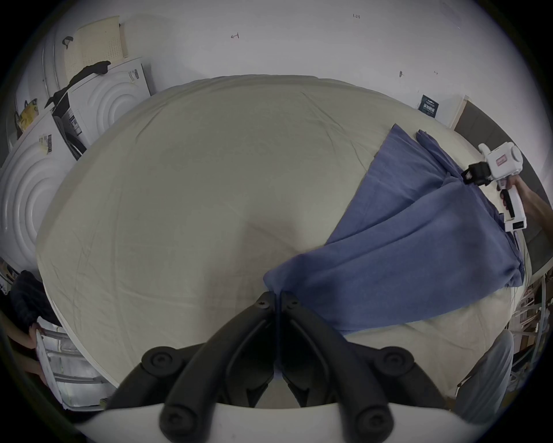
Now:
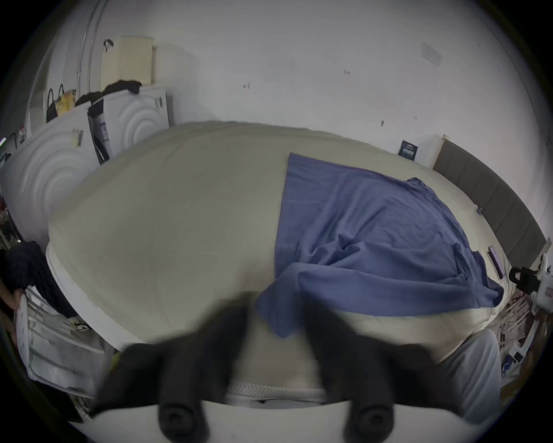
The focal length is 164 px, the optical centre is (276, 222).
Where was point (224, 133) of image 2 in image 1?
[209, 90]
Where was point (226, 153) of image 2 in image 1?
[211, 115]
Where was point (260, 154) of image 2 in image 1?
[260, 110]
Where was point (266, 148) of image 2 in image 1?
[267, 101]
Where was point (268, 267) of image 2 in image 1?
hidden
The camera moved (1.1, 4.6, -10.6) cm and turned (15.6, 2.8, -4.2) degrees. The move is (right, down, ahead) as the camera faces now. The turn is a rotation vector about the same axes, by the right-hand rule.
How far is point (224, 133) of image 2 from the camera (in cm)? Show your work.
Match in image 1: (209, 90)
Lens distortion: too large to triangulate
Depth ≈ 46.6 cm
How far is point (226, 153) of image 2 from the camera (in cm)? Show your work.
Match in image 1: (211, 115)
Lens distortion: too large to triangulate
Depth ≈ 36.9 cm
